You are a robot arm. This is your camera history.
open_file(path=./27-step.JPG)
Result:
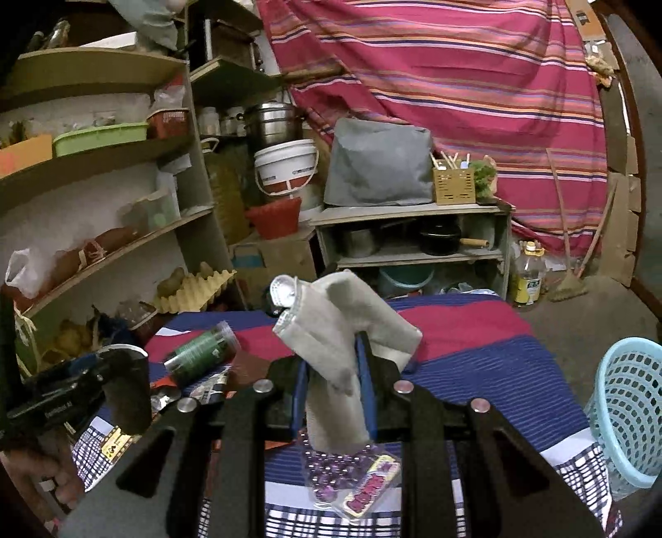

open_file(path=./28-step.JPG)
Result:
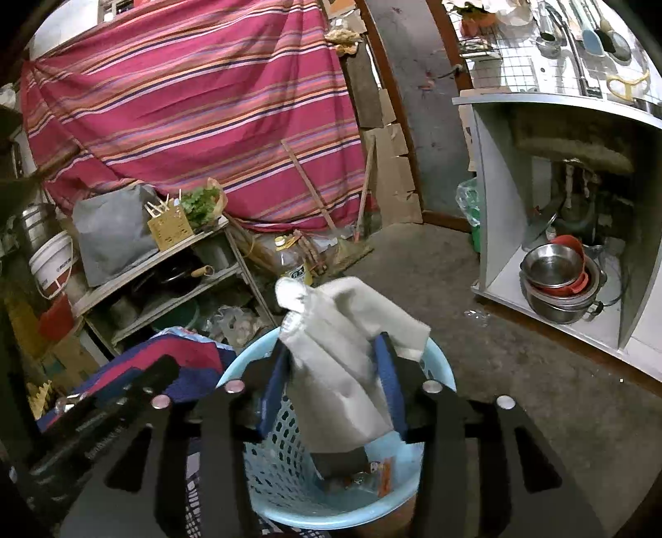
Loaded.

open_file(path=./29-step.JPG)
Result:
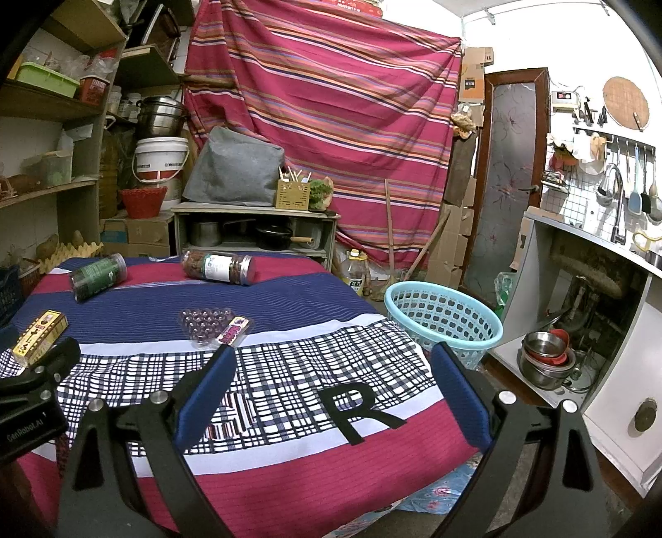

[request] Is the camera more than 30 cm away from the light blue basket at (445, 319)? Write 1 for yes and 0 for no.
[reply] 1
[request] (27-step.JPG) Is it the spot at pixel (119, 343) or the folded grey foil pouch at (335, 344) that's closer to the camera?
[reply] the folded grey foil pouch at (335, 344)
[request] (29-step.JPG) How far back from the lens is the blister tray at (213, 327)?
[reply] 32.2 cm
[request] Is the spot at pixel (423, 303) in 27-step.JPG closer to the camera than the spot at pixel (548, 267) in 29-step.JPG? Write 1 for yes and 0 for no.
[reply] 1
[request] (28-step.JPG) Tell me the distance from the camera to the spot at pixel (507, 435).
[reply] 4.7 cm
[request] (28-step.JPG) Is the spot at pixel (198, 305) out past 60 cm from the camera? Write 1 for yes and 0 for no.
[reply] 1
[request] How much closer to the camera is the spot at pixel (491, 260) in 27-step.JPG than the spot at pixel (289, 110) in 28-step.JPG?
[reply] 30.8 cm
